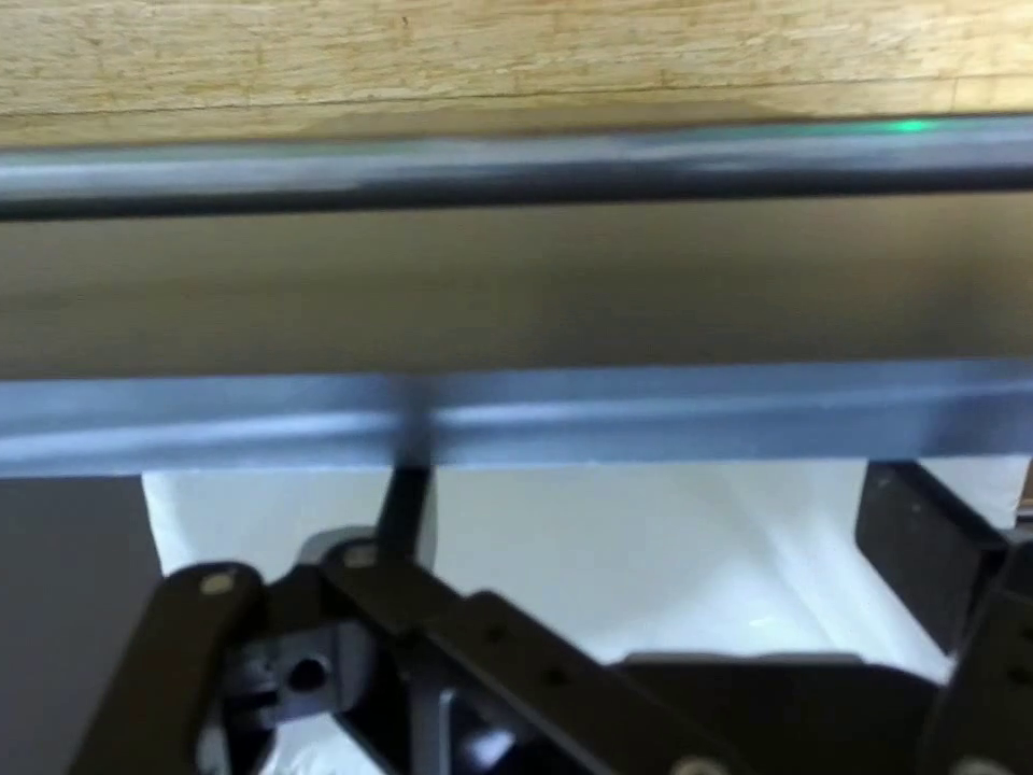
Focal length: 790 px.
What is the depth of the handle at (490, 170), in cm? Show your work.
Physical size ≈ 1.3 cm
Endpoints: (490, 138), (492, 205)
Size in the image = sqrt((492 - 490)^2 + (205 - 138)^2) = 67 px
Depth = focal length * physical size / size in the image = 790 * 1.3 / 67 = 15.3 cm
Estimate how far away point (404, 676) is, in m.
0.098
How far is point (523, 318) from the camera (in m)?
0.156
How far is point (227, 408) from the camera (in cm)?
13.8
